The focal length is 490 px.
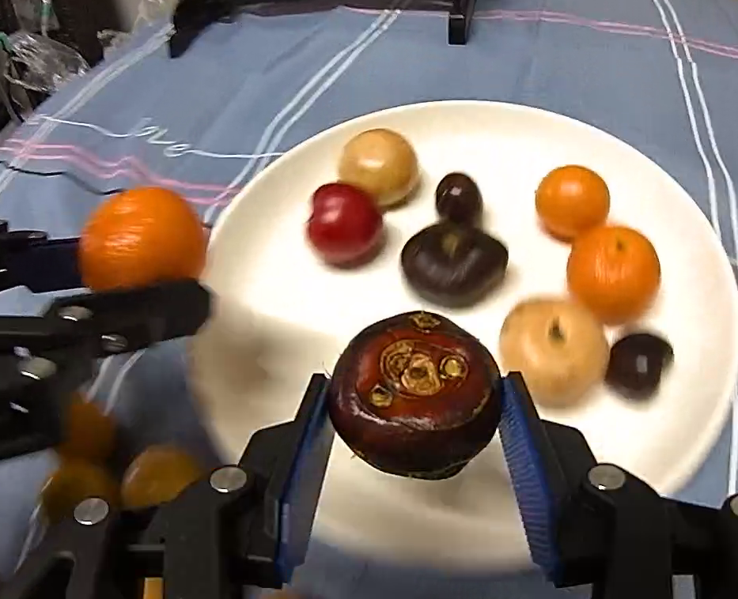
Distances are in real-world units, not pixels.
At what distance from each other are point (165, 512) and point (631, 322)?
20.4 cm

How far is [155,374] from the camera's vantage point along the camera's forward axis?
23.5 centimetres

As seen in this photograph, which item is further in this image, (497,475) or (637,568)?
(497,475)

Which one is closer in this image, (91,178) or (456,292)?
(456,292)

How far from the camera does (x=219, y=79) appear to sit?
1.374ft

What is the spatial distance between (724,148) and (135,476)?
390 mm

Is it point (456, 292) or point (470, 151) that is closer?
point (456, 292)

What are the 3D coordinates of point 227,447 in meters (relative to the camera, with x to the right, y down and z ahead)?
(-0.054, 0.056, 0.172)

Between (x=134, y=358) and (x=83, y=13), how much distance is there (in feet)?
5.260

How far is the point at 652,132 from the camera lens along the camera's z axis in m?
0.282

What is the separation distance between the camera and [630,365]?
173 millimetres

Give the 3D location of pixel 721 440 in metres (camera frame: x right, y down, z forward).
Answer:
(0.149, 0.065, 0.164)

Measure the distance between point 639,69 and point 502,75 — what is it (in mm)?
120

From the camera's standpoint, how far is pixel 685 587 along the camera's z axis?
13.3 cm

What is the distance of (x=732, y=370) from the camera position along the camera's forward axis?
154 mm

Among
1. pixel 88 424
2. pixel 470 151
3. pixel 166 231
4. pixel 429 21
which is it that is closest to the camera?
pixel 166 231

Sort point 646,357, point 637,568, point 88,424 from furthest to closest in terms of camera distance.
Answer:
point 88,424 → point 646,357 → point 637,568

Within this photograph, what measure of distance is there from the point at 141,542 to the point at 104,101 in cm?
51.7

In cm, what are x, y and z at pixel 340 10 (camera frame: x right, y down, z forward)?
(-4.0, -32.8, 48.6)

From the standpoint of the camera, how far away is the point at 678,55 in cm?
33.2

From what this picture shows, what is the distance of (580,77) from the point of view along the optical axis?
1.097 ft

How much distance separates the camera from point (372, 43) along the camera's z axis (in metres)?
0.428

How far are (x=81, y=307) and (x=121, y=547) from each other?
66 millimetres
